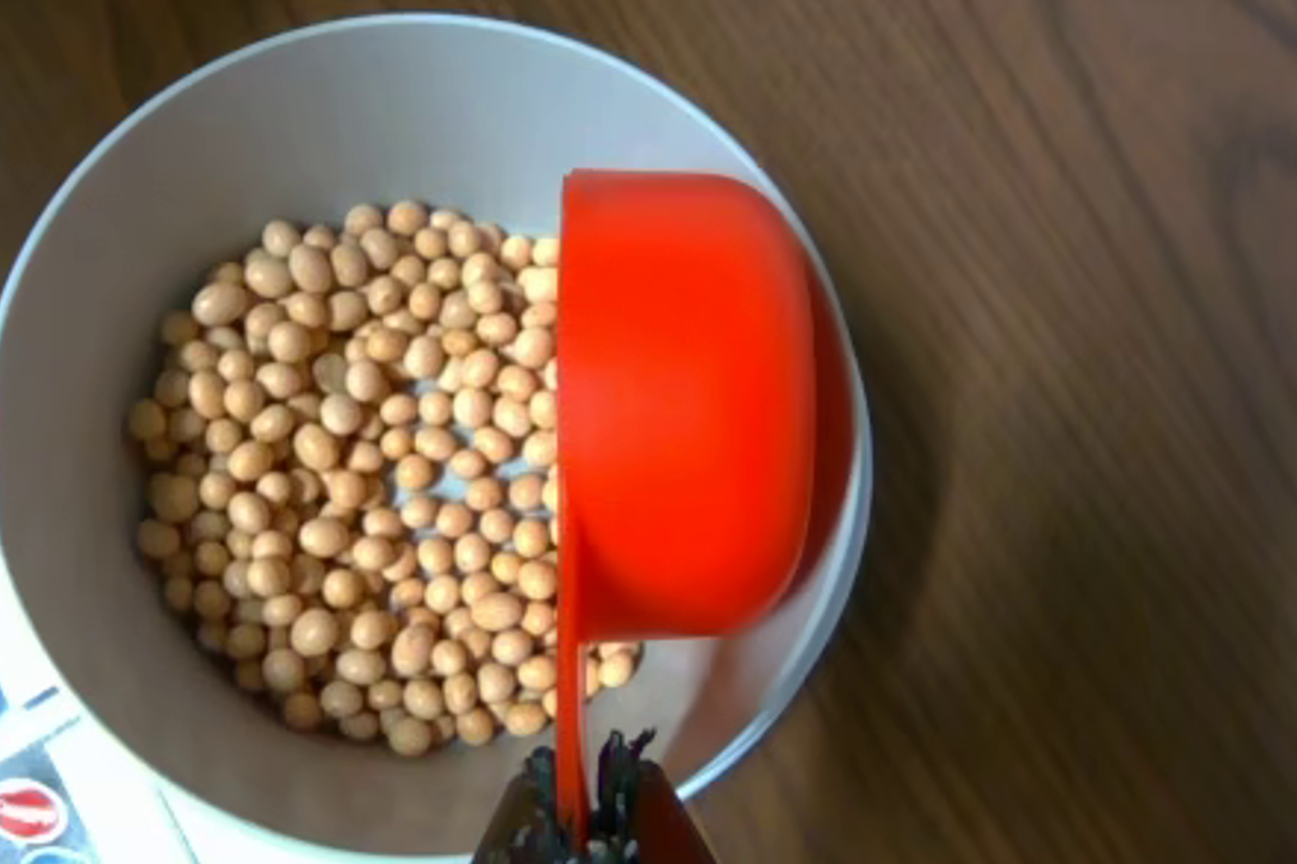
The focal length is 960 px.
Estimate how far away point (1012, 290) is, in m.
0.236
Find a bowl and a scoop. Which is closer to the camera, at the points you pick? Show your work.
Bowl: pixel (446, 110), depth ≈ 15.4 cm
Scoop: pixel (682, 290), depth ≈ 10.5 cm
Compare the depths: 10.5 < 15.4
Answer: scoop
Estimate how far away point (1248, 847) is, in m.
0.217
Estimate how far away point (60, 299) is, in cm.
13.6
